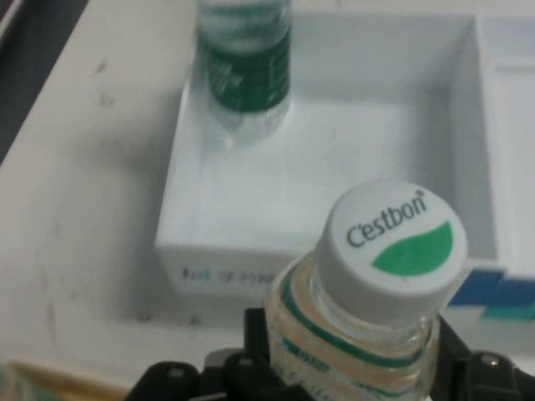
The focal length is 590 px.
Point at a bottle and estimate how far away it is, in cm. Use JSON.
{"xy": [244, 34], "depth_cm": 36.7}
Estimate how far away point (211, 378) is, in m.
0.137
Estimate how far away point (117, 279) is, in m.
0.418
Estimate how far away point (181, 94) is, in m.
0.489
